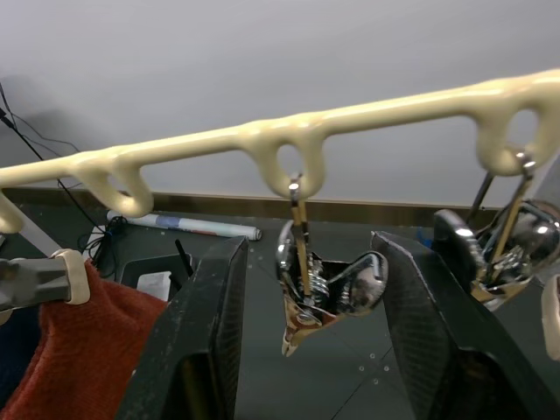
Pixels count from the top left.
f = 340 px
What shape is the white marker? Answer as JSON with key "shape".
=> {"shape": "cylinder"}
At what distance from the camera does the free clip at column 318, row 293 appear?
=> 9.2 cm
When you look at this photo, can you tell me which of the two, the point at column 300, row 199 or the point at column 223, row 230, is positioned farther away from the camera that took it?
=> The point at column 223, row 230
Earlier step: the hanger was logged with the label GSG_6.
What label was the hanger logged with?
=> GSG_6
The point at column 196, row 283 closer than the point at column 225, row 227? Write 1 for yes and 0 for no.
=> 1
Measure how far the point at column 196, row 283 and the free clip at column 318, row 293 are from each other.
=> 3.4 cm
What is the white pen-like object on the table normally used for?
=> Writing or drawing
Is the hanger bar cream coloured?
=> Yes, the hanger bar is cream coloured.
